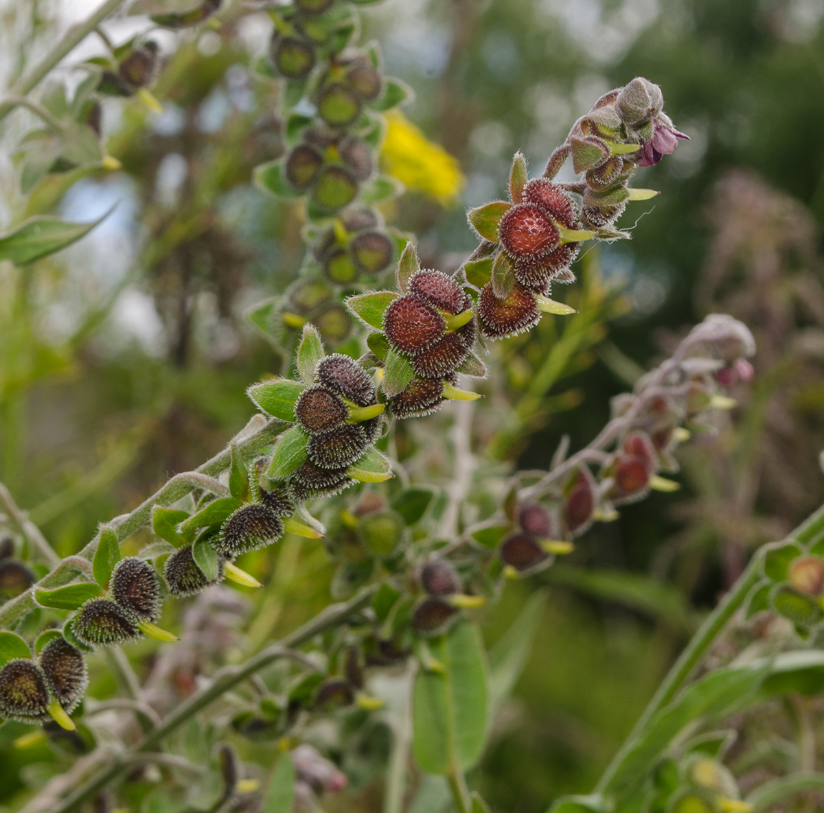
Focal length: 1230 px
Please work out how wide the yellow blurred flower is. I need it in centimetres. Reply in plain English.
1.1 centimetres or so.

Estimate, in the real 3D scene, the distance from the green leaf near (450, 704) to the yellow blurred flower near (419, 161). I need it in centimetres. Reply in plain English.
The distance is about 13.5 centimetres.

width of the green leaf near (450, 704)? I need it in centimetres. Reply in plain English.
I'd estimate 0.8 centimetres.

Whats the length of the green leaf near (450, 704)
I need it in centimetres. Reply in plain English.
Maybe 1.7 centimetres.

